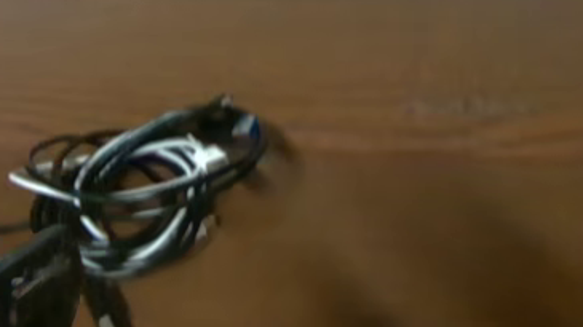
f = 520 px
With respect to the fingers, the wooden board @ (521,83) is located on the right.
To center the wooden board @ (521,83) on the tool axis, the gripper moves 134 millimetres right and 77 millimetres down.
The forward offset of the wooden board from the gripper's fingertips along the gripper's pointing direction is 267 millimetres.
